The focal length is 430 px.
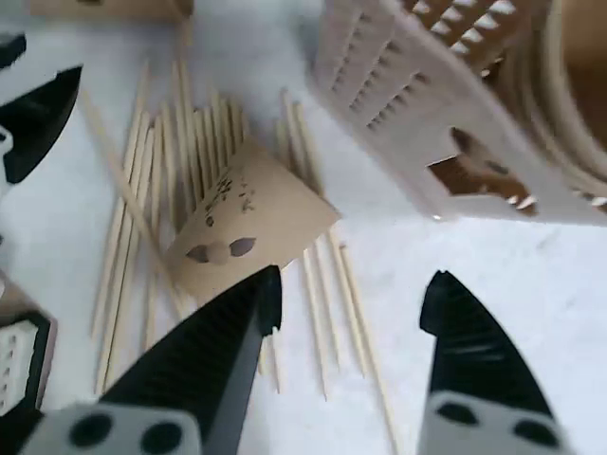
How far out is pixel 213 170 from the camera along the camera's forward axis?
294 mm

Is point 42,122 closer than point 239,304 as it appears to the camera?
No

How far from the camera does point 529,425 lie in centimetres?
7.5

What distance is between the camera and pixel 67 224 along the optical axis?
289mm

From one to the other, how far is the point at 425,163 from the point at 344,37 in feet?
0.268

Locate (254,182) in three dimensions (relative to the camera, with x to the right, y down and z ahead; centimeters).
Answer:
(-2.4, -2.1, 23.5)

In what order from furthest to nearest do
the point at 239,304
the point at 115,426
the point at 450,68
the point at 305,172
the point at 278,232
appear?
the point at 305,172
the point at 278,232
the point at 450,68
the point at 239,304
the point at 115,426

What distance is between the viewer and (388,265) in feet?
0.994

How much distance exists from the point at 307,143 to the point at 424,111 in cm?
11.9

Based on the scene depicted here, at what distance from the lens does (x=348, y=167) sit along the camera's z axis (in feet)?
0.990

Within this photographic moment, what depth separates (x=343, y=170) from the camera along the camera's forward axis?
30.2 centimetres

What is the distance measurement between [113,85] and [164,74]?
3.5 centimetres

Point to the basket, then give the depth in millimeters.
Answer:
(417, 103), 192 millimeters

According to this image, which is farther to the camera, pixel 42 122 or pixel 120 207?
pixel 120 207

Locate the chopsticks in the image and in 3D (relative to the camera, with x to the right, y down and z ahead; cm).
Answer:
(200,154), at (-6.7, -4.6, 29.3)

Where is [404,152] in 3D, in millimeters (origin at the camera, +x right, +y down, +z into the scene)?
(62, -40, 251)

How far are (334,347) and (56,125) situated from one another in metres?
0.215

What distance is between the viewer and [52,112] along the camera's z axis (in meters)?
0.191

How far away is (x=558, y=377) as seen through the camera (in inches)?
12.17
